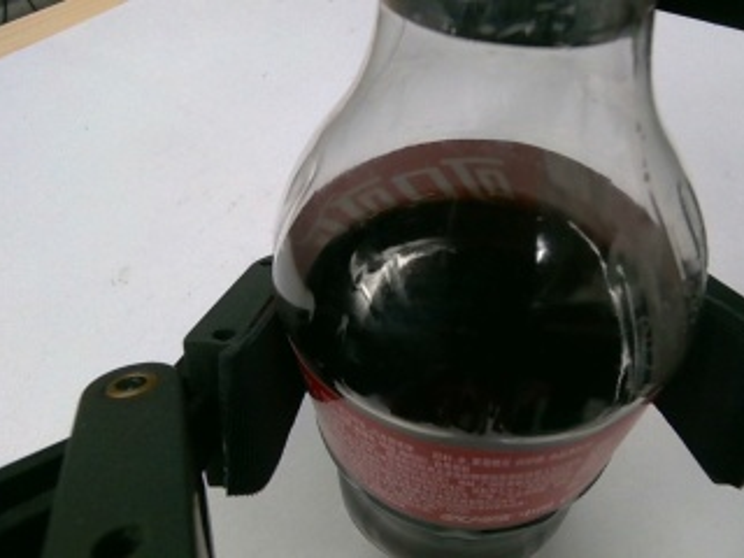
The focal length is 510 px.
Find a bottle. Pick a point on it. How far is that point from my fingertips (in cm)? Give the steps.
Where the fingertips would meet: at (480, 288), depth ≈ 11.2 cm
Bottle: at (491, 249), depth ≈ 6.3 cm
Ahead = object depth - fingertip depth = 6.3 - 11.2 = -4.9 cm
Right of the fingertips ≈ -0.3 cm
Down from the fingertips ≈ -0.6 cm
Straight-line distance = √(ahead² + right² + down²) = √((-4.9)² + (-0.3)² + (-0.6)²) = 4.9 cm
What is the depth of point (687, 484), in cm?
16.6
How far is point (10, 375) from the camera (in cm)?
18.5
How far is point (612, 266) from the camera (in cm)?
6.5
